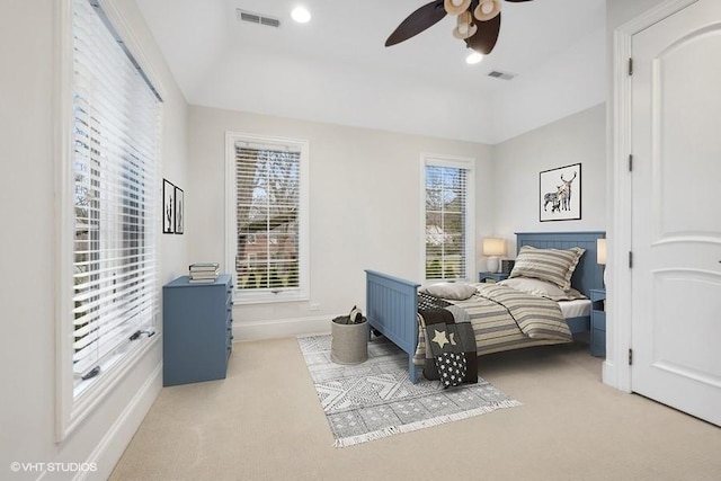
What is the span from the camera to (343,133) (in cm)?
420

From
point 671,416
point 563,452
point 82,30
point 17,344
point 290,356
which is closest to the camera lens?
point 17,344

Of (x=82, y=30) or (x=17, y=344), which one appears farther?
(x=82, y=30)

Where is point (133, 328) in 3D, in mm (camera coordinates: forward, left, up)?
(2096, 1478, -572)

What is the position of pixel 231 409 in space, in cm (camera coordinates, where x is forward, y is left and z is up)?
(225, 90, -118)

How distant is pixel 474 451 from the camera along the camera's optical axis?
1.81 m

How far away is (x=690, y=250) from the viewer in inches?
83.2

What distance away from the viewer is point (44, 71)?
3.79 feet

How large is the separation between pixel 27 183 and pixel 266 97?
118 inches

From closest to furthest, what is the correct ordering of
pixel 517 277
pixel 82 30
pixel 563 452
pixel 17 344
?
1. pixel 17 344
2. pixel 82 30
3. pixel 563 452
4. pixel 517 277

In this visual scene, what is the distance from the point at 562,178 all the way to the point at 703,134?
1.98 metres

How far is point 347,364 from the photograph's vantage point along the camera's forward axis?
3023 millimetres

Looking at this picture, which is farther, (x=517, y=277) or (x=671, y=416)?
(x=517, y=277)

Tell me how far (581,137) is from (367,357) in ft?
11.5

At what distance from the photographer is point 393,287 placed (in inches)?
116

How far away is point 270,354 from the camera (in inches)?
131

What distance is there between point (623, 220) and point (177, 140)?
395cm

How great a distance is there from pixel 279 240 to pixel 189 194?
3.67 feet

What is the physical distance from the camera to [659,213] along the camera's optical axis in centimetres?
227

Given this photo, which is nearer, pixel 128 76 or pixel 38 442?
pixel 38 442

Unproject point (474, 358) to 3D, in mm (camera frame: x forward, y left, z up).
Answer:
(2623, -932, -964)

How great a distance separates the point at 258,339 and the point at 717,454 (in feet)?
12.3

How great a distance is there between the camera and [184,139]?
135 inches
